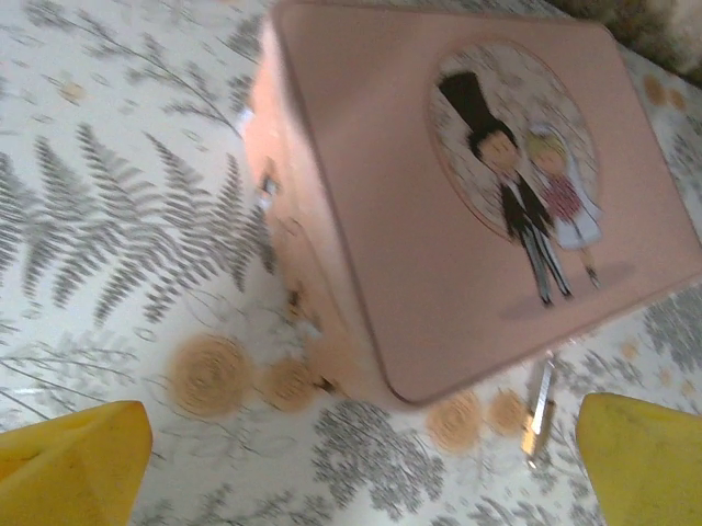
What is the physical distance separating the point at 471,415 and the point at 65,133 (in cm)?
27.5

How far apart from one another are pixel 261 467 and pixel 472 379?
114 millimetres

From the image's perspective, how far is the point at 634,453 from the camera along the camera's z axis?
7.6 cm

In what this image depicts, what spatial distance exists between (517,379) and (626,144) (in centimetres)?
16.4

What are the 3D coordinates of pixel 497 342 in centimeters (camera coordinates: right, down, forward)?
(6.1, 3.3, 18.1)

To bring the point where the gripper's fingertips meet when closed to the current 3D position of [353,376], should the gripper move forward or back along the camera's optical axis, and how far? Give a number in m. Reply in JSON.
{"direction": "forward", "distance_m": 0.082}

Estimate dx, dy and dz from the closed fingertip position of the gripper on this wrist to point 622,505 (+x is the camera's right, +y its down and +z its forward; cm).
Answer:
(4.9, 1.1, -1.4)

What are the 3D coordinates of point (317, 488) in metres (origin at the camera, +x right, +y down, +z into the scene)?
(-0.019, 0.116, 0.218)

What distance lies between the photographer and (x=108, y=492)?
3.18 inches

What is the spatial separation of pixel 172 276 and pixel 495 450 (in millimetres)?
219

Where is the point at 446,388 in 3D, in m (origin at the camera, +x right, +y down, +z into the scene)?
(0.036, 0.048, 0.165)

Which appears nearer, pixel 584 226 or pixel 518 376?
pixel 584 226

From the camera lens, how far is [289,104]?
0.547 feet

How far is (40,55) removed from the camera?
0.699 ft

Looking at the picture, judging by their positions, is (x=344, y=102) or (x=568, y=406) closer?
(x=344, y=102)

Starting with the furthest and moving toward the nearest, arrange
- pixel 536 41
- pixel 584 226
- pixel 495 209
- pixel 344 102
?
pixel 536 41
pixel 584 226
pixel 495 209
pixel 344 102

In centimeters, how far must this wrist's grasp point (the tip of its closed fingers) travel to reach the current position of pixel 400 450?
16.7

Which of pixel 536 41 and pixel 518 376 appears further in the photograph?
pixel 518 376

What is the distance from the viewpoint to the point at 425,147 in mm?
190

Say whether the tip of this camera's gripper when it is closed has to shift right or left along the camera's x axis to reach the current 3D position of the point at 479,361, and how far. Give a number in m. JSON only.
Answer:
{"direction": "right", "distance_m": 0.049}

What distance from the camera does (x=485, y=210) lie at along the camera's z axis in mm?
196

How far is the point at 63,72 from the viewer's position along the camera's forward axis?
0.708ft

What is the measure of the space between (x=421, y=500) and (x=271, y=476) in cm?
8.9

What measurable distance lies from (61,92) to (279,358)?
0.573ft

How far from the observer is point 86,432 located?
7.6 cm

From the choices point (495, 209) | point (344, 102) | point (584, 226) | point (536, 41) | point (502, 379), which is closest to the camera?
point (344, 102)

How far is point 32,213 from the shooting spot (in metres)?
0.195
